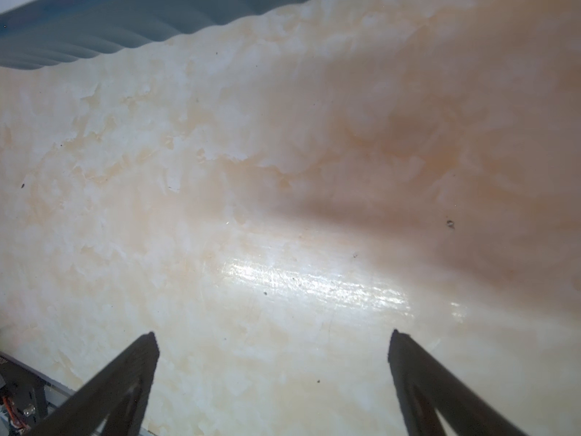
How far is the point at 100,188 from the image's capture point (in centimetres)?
19.8

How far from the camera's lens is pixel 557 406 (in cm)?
13.2

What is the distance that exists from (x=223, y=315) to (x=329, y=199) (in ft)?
0.372

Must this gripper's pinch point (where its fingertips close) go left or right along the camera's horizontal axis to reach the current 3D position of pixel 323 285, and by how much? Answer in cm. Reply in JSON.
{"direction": "right", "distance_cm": 2.8}

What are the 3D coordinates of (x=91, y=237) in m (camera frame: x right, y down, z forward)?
(-0.186, 0.017, 0.212)

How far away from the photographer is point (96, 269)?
217 mm

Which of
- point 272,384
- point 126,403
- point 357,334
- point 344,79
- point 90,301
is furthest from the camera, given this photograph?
point 90,301

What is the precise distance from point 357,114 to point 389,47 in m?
0.031

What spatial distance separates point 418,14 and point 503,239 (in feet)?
0.348

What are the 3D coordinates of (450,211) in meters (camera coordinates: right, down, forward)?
(0.078, -0.003, 0.129)

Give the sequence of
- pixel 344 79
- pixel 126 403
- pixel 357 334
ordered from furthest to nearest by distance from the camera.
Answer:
pixel 357 334, pixel 344 79, pixel 126 403

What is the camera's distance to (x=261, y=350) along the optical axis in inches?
6.97

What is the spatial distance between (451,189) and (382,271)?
5.2 centimetres

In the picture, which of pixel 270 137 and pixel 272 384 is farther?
pixel 272 384

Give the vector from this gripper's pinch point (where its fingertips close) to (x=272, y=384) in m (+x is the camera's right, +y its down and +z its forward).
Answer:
(-0.005, 0.064, 0.083)

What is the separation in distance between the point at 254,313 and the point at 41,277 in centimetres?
26.3

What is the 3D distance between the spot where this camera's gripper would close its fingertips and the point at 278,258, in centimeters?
6.9

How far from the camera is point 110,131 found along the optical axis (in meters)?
0.184

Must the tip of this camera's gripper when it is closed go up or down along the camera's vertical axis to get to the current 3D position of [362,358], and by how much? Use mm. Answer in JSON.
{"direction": "down", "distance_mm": 31}

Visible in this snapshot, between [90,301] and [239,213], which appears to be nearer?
[239,213]

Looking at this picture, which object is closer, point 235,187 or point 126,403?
point 126,403

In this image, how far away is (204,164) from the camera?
16.4 centimetres

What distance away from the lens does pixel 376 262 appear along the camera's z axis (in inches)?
5.65

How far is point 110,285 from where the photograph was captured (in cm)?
21.5

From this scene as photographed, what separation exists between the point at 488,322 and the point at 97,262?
0.293m

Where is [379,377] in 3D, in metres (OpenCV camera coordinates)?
(0.053, 0.090, 0.155)

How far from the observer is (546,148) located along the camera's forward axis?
0.115 meters
